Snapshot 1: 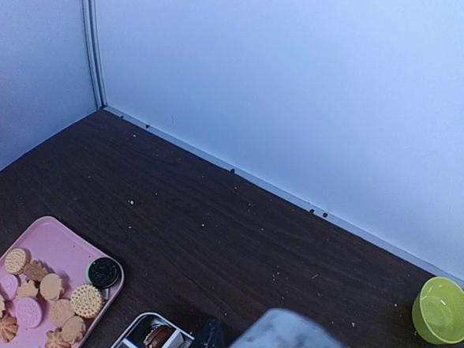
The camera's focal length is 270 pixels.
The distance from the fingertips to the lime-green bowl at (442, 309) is 16.7 inches.
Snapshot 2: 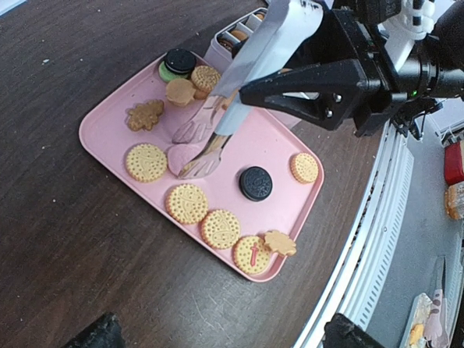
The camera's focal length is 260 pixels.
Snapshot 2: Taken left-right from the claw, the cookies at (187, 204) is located 1.6 inches left.
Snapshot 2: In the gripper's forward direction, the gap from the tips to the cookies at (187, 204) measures 8.0 inches.
